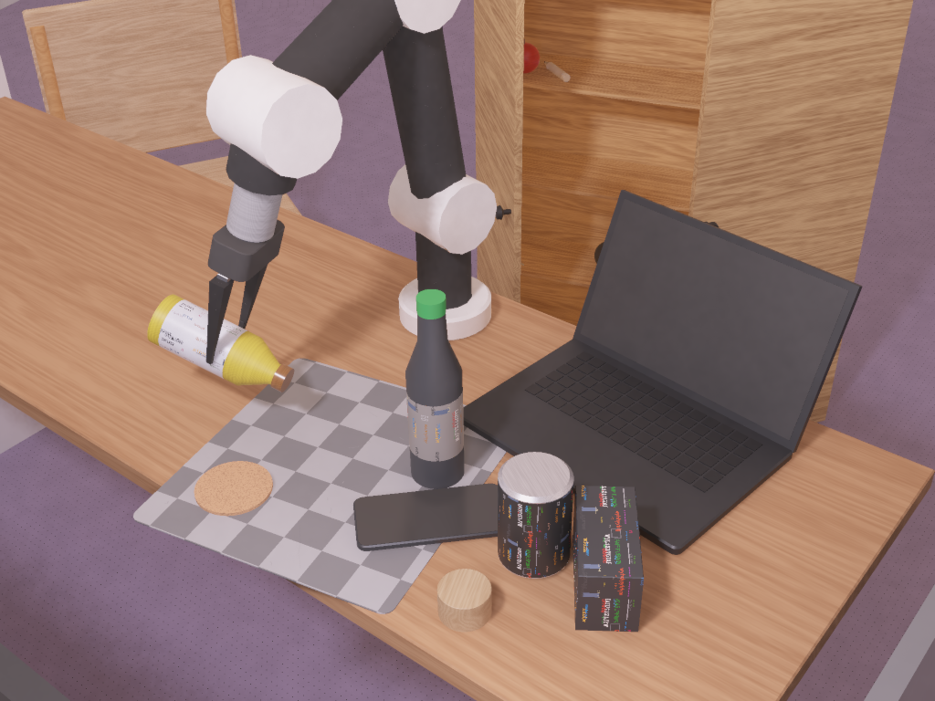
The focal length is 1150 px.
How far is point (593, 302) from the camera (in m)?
1.45
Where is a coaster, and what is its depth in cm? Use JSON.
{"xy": [233, 488], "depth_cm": 126.2}
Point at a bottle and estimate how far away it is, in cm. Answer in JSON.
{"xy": [232, 349], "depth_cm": 128.5}
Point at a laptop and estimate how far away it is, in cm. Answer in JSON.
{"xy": [677, 371], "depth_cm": 137.8}
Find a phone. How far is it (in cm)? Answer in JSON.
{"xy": [425, 517], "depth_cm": 121.5}
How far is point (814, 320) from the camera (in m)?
1.26
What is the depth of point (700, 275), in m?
1.35
